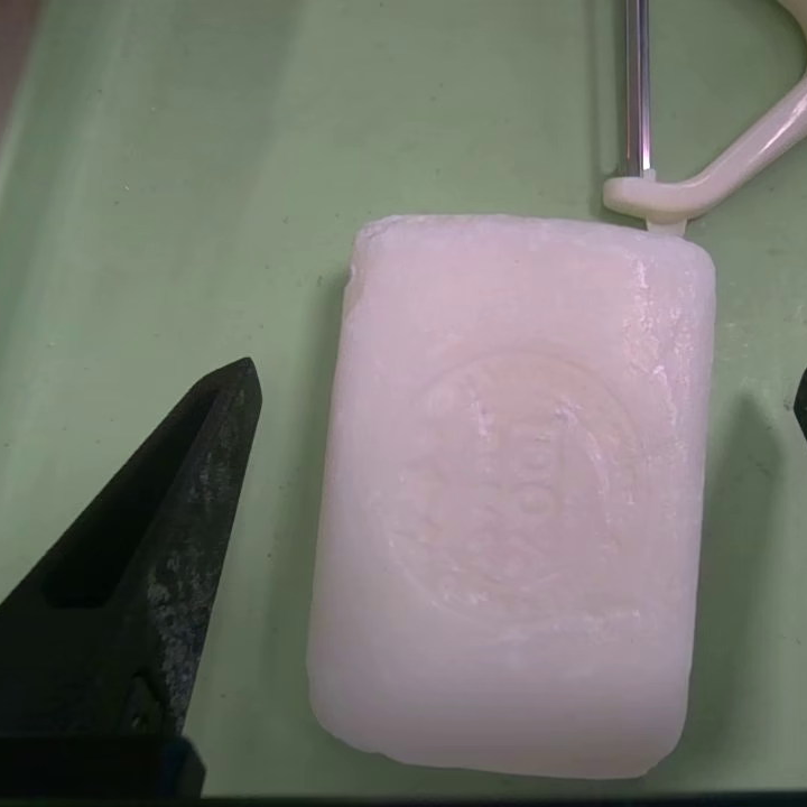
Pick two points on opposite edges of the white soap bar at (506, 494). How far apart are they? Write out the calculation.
True size ~ 5.9 cm
Edge pixels: (324, 479), (701, 510)
Apparent size = sqrt((701 - 324)**2 + (510 - 479)**2) = 378 px
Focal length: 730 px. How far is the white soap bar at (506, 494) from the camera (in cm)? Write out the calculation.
Depth = focal length * true size / apparent size = 730 * 5.9 / 378 = 11.4 cm
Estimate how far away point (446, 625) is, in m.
0.11
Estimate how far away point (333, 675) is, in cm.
10.8
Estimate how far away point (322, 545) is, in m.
0.11
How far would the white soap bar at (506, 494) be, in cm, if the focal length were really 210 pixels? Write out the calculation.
Depth = focal length * true size / apparent size = 210 * 5.9 / 378 = 3.3 cm
